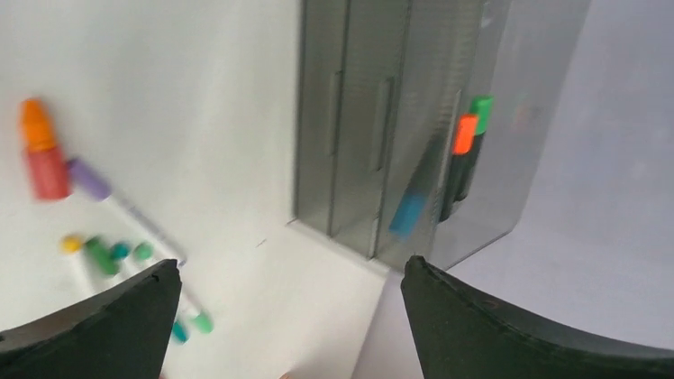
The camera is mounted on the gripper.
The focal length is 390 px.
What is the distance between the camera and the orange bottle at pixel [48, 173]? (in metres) roughly 0.227 m
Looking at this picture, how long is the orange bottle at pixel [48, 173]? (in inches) roughly 2.3 in
